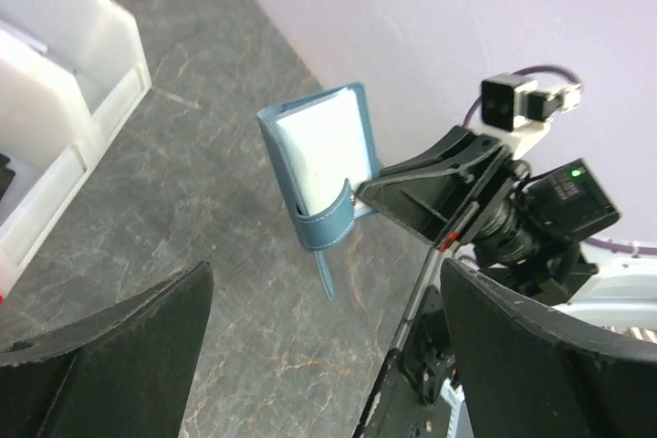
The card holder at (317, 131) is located 4.9 inches from the end effector's fingertips.
